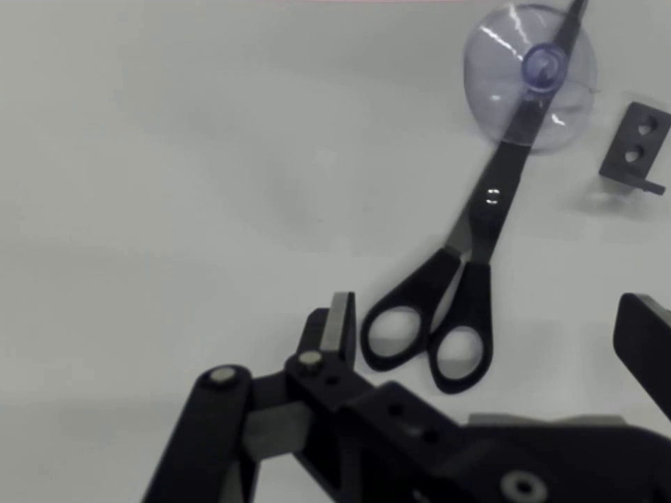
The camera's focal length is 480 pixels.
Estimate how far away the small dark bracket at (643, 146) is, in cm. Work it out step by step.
Real span ≈ 2.8 cm
Edge pixels: (629, 186), (657, 109)
Span in pixels = √((657 − 629)² + (186 − 109)²) = 82 px
Depth = focal length × real span / span in pixels = 480 × 2.8 / 82 = 16.4 cm
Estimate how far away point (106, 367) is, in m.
0.184
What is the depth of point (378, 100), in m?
0.161
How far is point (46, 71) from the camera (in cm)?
15.4
